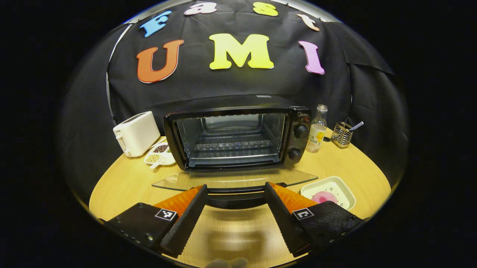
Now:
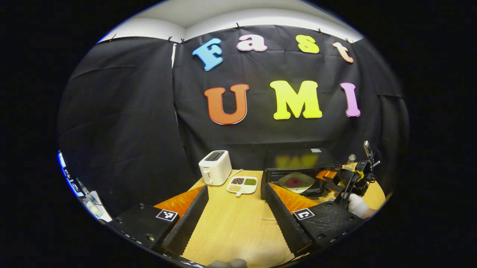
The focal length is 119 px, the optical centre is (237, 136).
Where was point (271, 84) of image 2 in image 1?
[210, 36]
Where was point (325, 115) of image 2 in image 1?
[277, 67]
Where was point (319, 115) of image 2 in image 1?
[270, 66]
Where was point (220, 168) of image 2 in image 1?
[136, 131]
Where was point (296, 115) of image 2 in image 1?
[239, 64]
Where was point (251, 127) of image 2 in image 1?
[181, 82]
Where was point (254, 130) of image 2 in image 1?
[184, 84]
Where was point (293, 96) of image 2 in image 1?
[236, 46]
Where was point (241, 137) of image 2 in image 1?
[169, 95]
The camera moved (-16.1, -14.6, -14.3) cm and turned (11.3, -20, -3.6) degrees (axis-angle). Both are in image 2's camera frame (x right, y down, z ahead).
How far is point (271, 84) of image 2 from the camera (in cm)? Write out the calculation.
In image 1: (210, 36)
Lens distortion: too large to triangulate
Depth by eye ≈ 67.2 cm
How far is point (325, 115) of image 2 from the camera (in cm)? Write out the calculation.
In image 1: (277, 67)
Lens distortion: too large to triangulate
Depth by eye ≈ 62.0 cm
